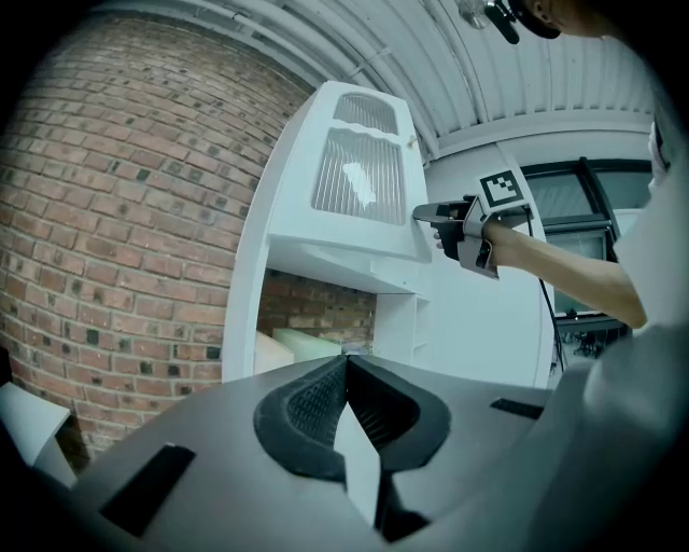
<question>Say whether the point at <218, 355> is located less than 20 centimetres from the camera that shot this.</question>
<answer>No.</answer>
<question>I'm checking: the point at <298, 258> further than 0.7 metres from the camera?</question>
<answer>No.</answer>
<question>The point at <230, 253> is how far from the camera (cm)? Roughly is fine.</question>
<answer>Roughly 45 centimetres.</answer>
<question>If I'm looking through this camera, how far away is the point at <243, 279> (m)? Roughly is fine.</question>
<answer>Roughly 0.28 metres.</answer>
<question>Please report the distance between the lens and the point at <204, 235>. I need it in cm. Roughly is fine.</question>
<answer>Roughly 39 centimetres.</answer>
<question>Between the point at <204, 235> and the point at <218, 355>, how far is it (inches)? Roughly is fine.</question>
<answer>Roughly 14 inches.</answer>
